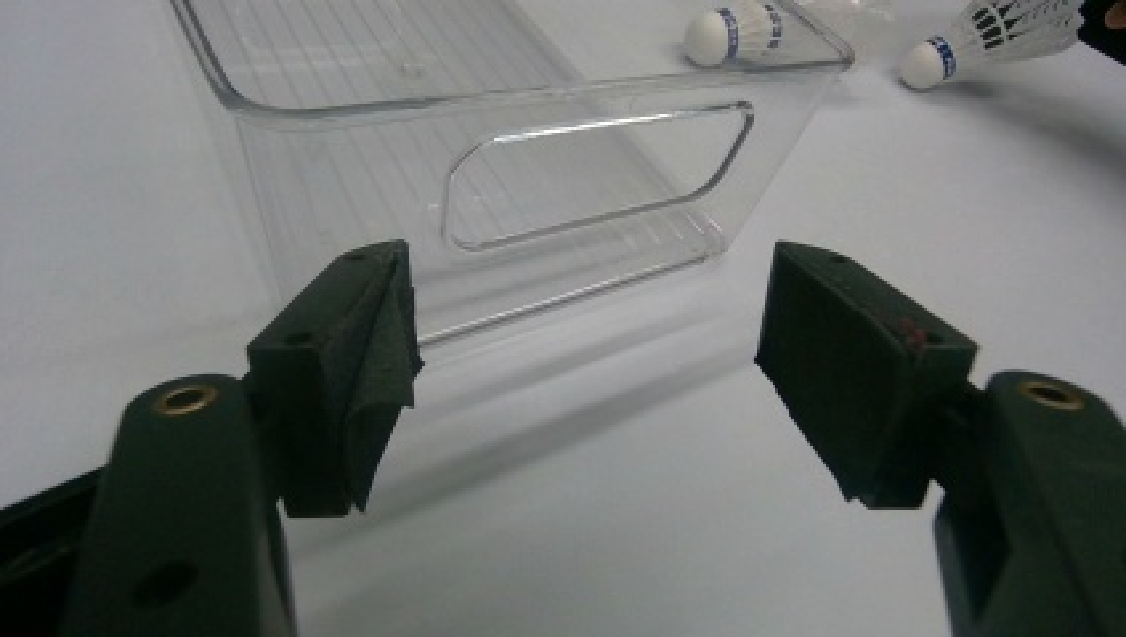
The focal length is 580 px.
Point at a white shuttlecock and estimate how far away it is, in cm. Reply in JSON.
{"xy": [736, 33], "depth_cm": 29.1}
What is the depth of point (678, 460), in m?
0.161
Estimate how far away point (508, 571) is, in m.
0.133
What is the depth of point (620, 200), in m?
0.223
